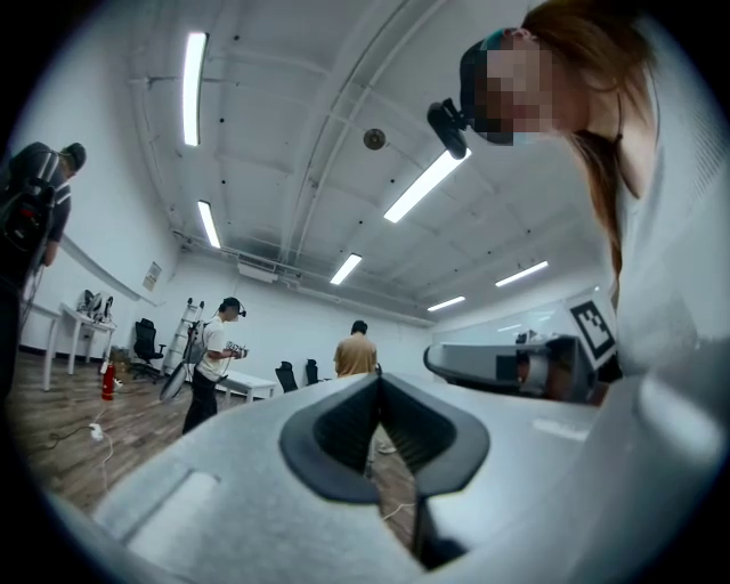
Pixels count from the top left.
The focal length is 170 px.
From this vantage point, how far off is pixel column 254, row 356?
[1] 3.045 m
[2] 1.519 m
1
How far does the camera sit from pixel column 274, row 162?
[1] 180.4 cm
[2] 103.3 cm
1
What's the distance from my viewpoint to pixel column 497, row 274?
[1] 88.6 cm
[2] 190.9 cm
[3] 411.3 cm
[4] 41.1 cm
3
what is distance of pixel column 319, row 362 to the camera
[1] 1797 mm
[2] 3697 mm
2
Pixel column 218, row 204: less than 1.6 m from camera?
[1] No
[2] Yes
1
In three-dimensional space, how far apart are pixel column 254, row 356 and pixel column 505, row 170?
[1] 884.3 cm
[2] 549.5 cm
2
